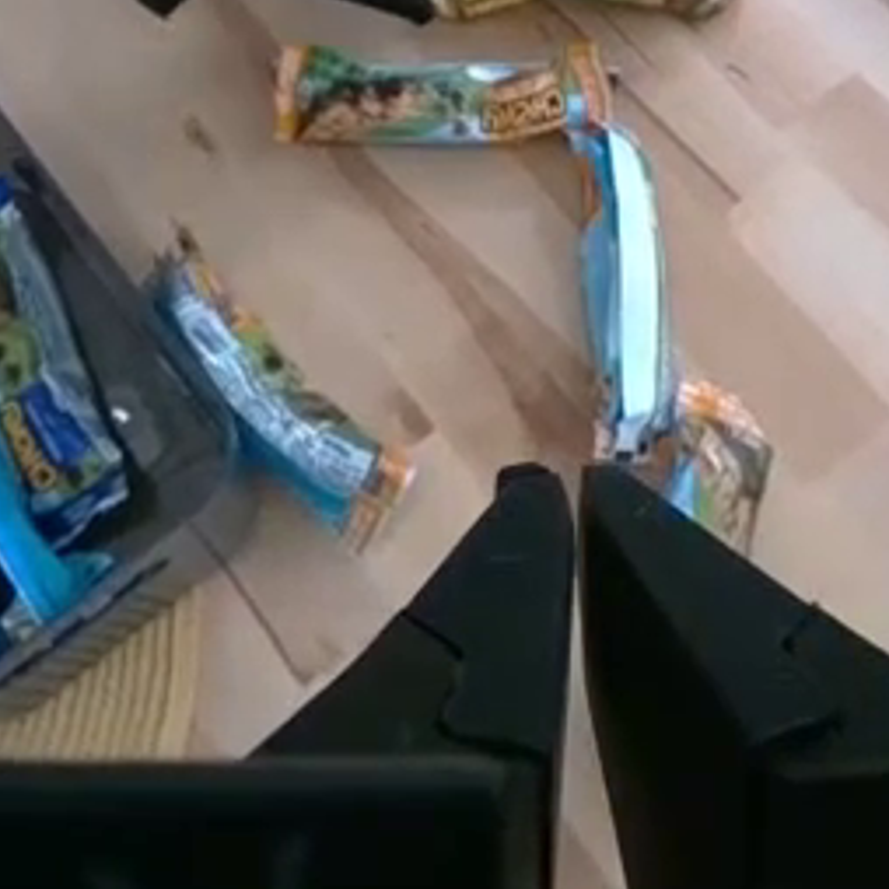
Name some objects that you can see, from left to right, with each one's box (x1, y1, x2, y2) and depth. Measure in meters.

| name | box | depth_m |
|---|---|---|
| blue snack bar | [154, 228, 413, 546] | 0.376 |
| green snack bar | [276, 42, 612, 147] | 0.433 |
| blue snack bar | [570, 126, 679, 458] | 0.394 |

